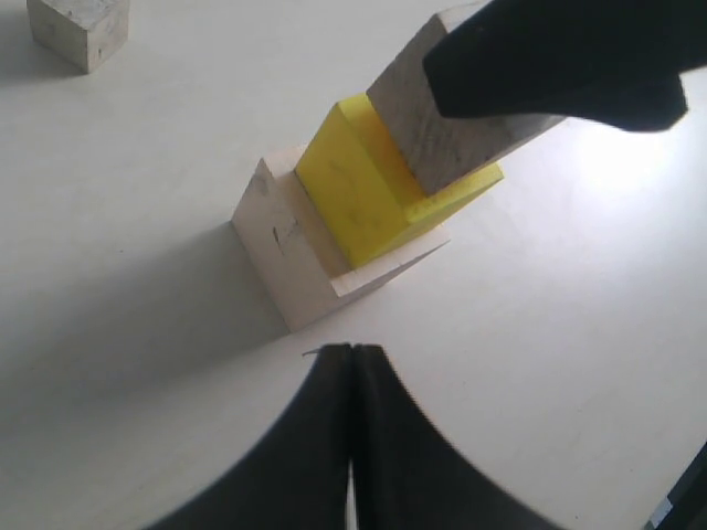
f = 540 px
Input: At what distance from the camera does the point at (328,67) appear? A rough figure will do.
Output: Looks like 42 centimetres.
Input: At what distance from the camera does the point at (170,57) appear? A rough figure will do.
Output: Looks like 36 centimetres.
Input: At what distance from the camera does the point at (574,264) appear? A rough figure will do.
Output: Looks like 44 centimetres.
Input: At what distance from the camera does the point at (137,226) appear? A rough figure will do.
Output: Looks like 31 centimetres.
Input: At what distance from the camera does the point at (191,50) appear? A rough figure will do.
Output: Looks like 37 centimetres.
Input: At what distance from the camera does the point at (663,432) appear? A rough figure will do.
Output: Looks like 41 centimetres.
